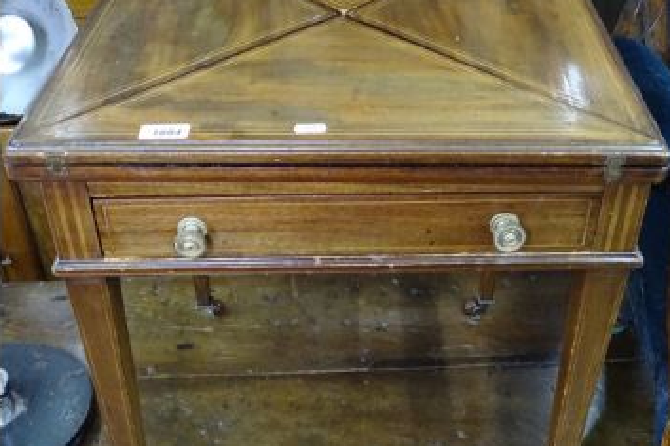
From this vantage point, how far off is the table apron at [355, 262]? Answer in a sentence. -> The camera depth at the table apron at [355, 262] is 1092 mm.
Give me the depth of the mahogany card table at [342, 141]. Answer in a sentence. -> In camera coordinates, the mahogany card table at [342, 141] has a depth of 1033 mm.
Which is farther away in this picture, the white lot number tag at [164, 131] or the spot at pixel [465, 445]? Answer in a sentence. -> Of the white lot number tag at [164, 131] and the spot at pixel [465, 445], the one farther from the camera is the spot at pixel [465, 445].
How far away from the viewer does the triangular table flap at [346, 97] sit? Answer in a sentence. -> From where the picture was taken, the triangular table flap at [346, 97] is about 1089 mm away.
From this vantage point, how far off is the spot at pixel [274, 10]? Answer in a sentence. -> Looking through the camera, the spot at pixel [274, 10] is about 1238 mm away.
